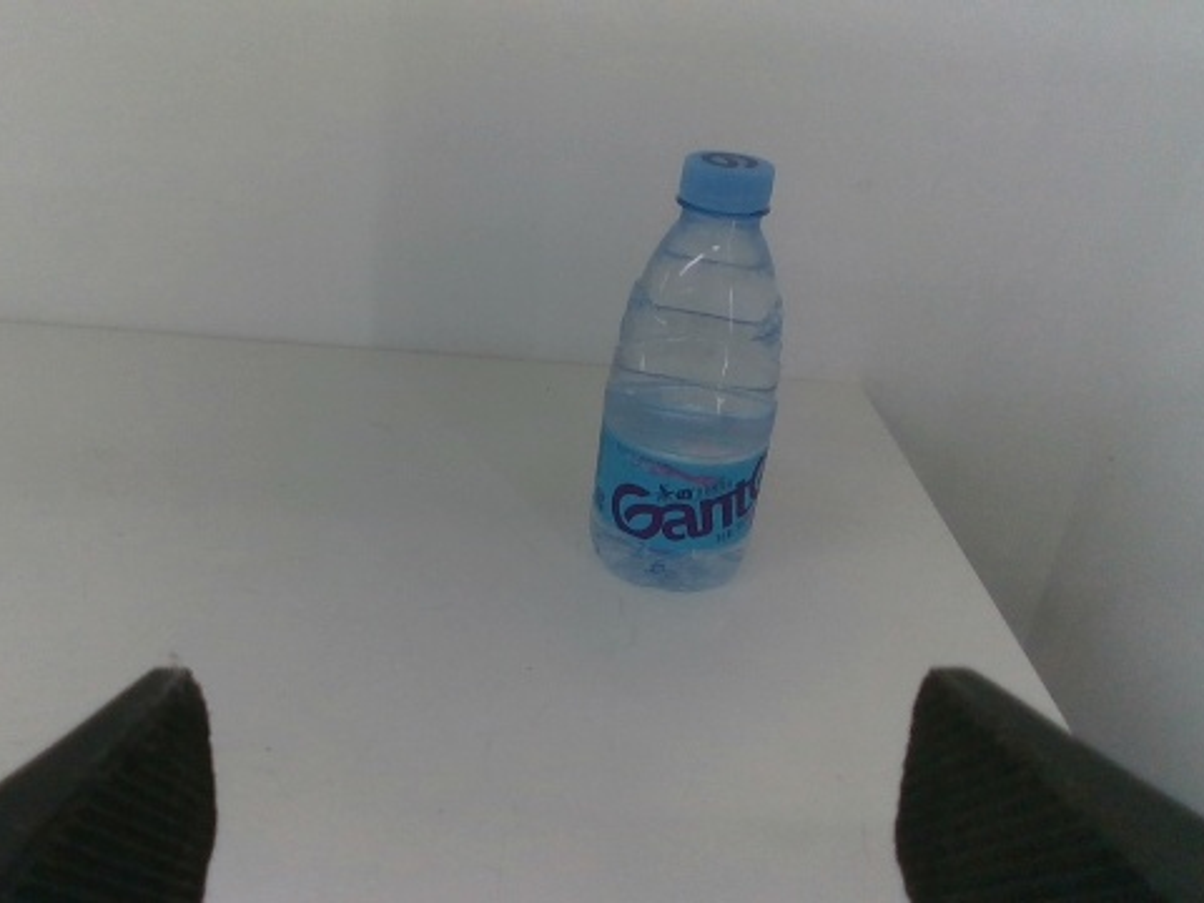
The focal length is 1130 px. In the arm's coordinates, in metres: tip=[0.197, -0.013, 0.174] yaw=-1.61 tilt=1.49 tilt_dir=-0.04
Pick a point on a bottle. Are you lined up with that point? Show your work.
Bottle: pixel (691, 387)
Spot straight below the gripper: below the picture
Offset right in the picture ≈ 0.067 m
Offset up in the picture ≈ 0.286 m
Picture right, in the arm's axes = (cos(yaw), sin(yaw)) = (cos(-1.61), sin(-1.61)) = (-0.039, -0.999)
Picture up, in the arm's axes = (-sin(yaw), cos(yaw)) = (0.999, -0.039)
Move = offset right × picture right + offset up × picture up = 0.067 × (-0.039, -0.999) + 0.286 × (0.999, -0.039) = (0.283, -0.078) m
Goal = tip + move = (0.197, -0.013) + (0.283, -0.078) = (0.480, -0.091) m
Distance to move = √(0.283² + (-0.078)²) = 0.294 m
Lined up (within 0.02 m)? 0.294 ≥ 0.02, so no
